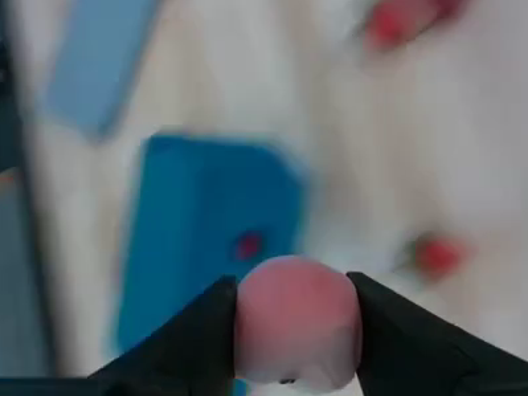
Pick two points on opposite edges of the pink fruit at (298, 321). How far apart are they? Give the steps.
Actual span ≈ 2.7 cm
Edge pixels: (295, 383), (302, 257)
Span in pixels = √((302 − 295)² + (383 − 257)²) = 126 px
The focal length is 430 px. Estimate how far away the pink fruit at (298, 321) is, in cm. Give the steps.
Distance from the camera = focal length × actual span ÷ span in pixels = 430 × 2.7 ÷ 126 = 9.2 cm
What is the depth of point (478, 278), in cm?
28.5
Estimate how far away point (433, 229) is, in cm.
29.8
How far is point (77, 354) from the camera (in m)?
0.456
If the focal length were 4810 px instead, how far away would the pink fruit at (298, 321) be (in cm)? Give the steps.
Distance from the camera = focal length × actual span ÷ span in pixels = 4810 × 2.7 ÷ 126 = 103.1 cm
